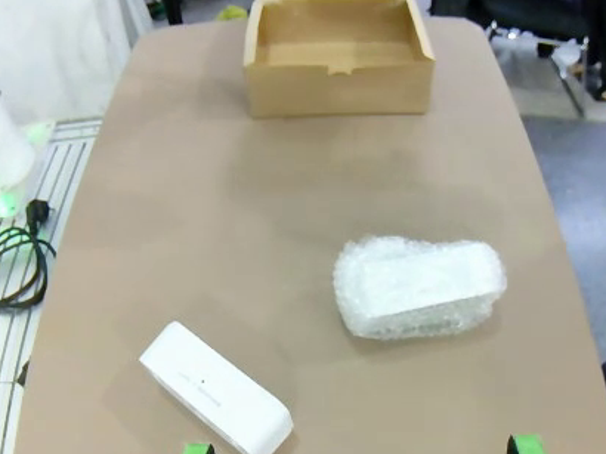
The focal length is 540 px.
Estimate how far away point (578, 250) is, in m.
1.736
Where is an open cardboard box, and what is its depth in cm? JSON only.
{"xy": [337, 48], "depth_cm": 78.5}
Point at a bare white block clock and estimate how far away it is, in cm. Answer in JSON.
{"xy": [216, 392], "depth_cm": 41.7}
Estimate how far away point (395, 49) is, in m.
0.787
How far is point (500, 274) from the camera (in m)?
0.479
